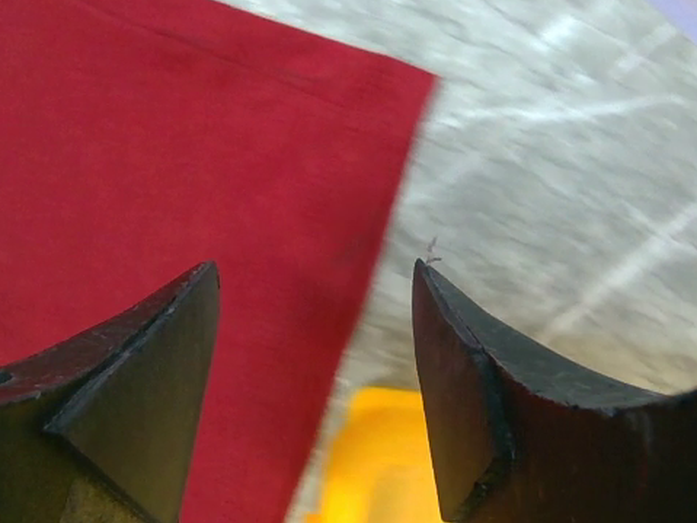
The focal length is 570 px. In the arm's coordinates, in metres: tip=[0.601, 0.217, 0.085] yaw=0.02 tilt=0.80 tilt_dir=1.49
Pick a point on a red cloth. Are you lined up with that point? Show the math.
Red cloth: pixel (80, 128)
Going straight down, the gripper lands at: (303, 241)
Error right in the image ≈ -0.078 m
Error up in the image ≈ 0.041 m
Image right, in the arm's axes = (cos(yaw), sin(yaw)) = (cos(0.02), sin(0.02)) = (1.000, 0.020)
Image up, in the arm's axes = (-sin(yaw), cos(yaw)) = (-0.020, 1.000)
Move = error right · image right + error up · image up = -0.078 · (1.000, 0.020) + 0.041 · (-0.020, 1.000) = (-0.079, 0.039) m
New position = tip + move = (0.601, 0.217) + (-0.079, 0.039) = (0.522, 0.256) m
Distance to move = √((-0.079)² + 0.039²) = 0.088 m
Lined up (within 0.02 m)? 0.088 ≥ 0.02, so no
